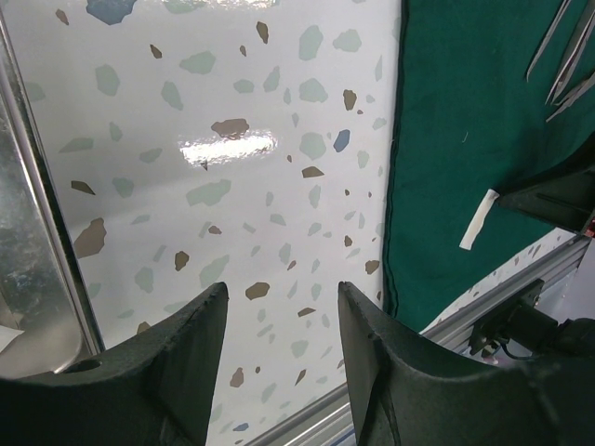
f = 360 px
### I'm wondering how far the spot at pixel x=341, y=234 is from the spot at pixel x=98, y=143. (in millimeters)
176 mm

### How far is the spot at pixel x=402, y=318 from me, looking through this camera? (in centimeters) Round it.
38 cm.

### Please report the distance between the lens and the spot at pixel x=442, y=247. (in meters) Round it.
Looks like 0.37 m.

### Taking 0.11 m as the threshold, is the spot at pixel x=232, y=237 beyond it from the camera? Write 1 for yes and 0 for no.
1

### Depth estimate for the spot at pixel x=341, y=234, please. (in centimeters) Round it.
28 cm, roughly.

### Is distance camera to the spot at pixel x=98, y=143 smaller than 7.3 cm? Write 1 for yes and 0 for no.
0

